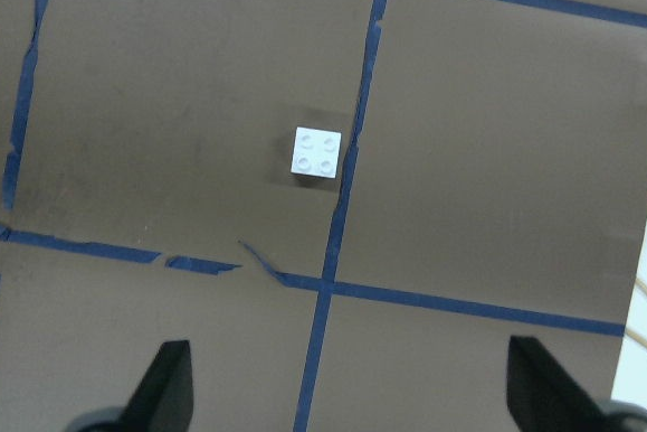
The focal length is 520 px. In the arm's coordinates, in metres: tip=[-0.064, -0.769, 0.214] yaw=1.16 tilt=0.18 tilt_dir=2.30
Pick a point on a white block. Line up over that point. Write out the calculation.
White block: at (317, 147)
Where the gripper would land: (303, 257)
Error right in the image ≈ 0.010 m
Error up in the image ≈ 0.080 m
Image right, in the arm's axes = (cos(yaw), sin(yaw)) = (cos(1.16), sin(1.16)) = (0.399, 0.917)
Image up, in the arm's axes = (-sin(yaw), cos(yaw)) = (-0.917, 0.399)
Move = error right × image right + error up × image up = 0.010 × (0.399, 0.917) + 0.080 × (-0.917, 0.399) = (-0.069, 0.041) m
New position = tip + move = (-0.064, -0.769) + (-0.069, 0.041) = (-0.133, -0.728) m
Distance to move = √((-0.069)² + 0.041²) = 0.080 m
Lined up before moving (within 0.02 m)? 0.080 ≥ 0.02, so no
